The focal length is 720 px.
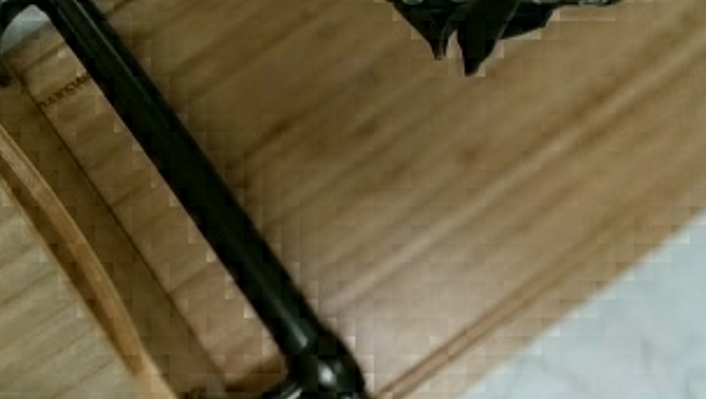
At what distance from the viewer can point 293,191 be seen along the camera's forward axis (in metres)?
0.392

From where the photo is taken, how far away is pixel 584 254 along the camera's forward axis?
39.1 centimetres

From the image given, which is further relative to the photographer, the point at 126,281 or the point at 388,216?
the point at 388,216

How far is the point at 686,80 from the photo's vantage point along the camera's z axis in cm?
40.2

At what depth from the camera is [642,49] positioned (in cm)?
40.4

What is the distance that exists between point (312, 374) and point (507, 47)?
0.705 feet

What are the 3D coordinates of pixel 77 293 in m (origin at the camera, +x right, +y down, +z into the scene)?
(-0.110, 0.038, 0.284)

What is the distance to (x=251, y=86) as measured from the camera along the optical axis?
399 mm

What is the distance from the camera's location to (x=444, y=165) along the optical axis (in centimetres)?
39.6

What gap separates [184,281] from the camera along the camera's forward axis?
38.2 centimetres

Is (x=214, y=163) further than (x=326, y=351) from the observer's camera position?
Yes

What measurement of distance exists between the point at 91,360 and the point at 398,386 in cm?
15.9

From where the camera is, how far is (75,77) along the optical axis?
1.297 ft

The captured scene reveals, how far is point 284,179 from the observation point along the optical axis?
39.3 cm

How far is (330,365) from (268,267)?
5.0cm

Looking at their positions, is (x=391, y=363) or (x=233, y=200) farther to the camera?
(x=391, y=363)

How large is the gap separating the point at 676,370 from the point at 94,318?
302mm

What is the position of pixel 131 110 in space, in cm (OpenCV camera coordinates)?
(-10.2, -4.1, 32.3)

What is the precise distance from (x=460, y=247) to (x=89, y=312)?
0.196 m

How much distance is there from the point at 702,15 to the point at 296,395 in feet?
0.995

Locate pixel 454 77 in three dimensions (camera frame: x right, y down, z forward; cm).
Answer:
(5.6, -6.8, 40.2)
